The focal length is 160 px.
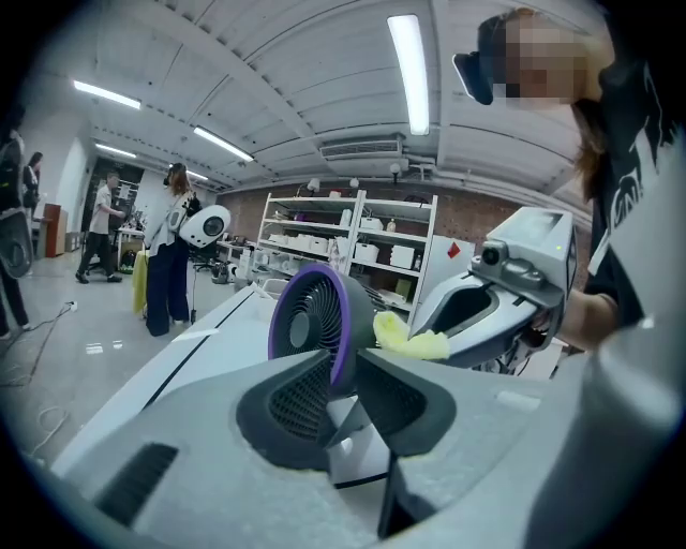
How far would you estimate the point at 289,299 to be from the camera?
8.52 inches

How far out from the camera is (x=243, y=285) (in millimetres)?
2564

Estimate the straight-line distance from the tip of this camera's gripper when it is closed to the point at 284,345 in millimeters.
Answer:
133

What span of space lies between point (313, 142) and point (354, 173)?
0.898m

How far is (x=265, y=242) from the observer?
2901mm

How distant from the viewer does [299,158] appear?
2.965 meters

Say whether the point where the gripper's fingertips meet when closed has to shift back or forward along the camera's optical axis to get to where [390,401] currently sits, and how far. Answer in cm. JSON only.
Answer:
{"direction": "back", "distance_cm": 4.6}

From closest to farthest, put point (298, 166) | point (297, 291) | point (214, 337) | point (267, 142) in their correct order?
point (297, 291)
point (214, 337)
point (267, 142)
point (298, 166)

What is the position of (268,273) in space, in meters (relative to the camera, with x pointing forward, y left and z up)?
(2.916, 1.435, -0.078)

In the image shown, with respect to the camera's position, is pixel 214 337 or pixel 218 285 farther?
pixel 218 285

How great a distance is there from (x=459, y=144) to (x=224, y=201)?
6.627 metres

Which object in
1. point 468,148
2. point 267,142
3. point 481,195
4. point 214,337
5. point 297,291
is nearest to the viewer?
point 297,291

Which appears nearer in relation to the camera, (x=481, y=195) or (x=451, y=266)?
(x=451, y=266)

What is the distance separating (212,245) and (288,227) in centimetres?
222.4

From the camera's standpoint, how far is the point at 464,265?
1.649m

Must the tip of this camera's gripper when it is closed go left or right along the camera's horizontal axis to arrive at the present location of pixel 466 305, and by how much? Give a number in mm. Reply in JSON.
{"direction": "right", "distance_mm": 116}

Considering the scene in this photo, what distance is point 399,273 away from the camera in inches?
96.92

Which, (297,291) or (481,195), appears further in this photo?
(481,195)

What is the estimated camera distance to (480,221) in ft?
6.752

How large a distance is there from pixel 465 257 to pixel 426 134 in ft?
4.782

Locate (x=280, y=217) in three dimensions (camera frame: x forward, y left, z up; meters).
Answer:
(2.850, 1.196, 0.991)

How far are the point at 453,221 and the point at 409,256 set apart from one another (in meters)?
1.161

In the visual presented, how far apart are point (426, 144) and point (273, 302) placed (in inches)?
109.12

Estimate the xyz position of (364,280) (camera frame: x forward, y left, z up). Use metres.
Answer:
(2.175, -0.281, -0.142)

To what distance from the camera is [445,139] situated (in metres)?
1.475

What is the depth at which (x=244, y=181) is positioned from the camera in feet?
14.111

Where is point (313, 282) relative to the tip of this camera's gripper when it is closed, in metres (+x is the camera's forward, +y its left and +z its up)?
(0.092, 0.047, 0.037)
